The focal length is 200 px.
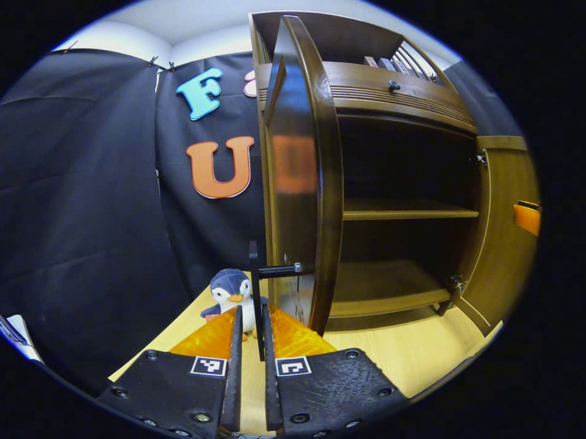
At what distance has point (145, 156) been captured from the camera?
1.855ft

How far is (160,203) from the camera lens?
661 millimetres

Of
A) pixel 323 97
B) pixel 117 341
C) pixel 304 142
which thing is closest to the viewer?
pixel 323 97

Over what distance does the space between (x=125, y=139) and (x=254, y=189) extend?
0.56 metres

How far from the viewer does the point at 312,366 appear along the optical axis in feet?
0.20

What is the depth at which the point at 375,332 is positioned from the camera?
0.41 meters

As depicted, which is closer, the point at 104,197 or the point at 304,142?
the point at 304,142

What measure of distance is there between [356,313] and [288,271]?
38.7 centimetres

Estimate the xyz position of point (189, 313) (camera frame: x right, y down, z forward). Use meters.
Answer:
(-0.288, 0.314, 0.448)

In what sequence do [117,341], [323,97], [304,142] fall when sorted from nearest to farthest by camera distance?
[323,97]
[304,142]
[117,341]

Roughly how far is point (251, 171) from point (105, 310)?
2.723ft

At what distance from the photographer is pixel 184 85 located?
1.986ft

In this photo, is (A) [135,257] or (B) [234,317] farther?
(A) [135,257]

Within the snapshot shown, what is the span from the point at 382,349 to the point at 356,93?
614 mm

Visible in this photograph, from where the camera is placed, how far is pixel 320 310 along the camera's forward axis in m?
0.12

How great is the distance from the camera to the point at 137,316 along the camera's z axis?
50.2 centimetres

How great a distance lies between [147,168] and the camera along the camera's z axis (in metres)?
0.58

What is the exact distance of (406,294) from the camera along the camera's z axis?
456 millimetres

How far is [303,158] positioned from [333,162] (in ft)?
0.11

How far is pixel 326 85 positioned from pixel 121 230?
0.74 meters

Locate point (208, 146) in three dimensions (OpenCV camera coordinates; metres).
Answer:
(-0.319, -0.329, 0.662)

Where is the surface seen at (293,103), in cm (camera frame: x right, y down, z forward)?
(0.5, -10.2, 12.8)

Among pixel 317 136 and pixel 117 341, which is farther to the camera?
pixel 117 341
